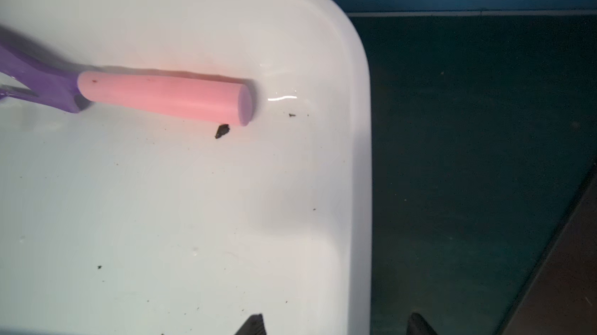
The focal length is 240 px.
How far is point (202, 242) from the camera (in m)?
0.162
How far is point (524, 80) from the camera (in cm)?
16.5
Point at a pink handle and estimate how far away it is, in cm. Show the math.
Position in the image: (188, 98)
Endpoints: (78, 87), (252, 105)
Apparent span = √((252 − 78)² + (105 − 87)²) = 175 px
Physical span ≈ 11.1 cm
Distance = focal length × physical span / apparent span = 240 × 11.1 / 175 = 15.2 cm
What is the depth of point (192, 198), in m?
0.166
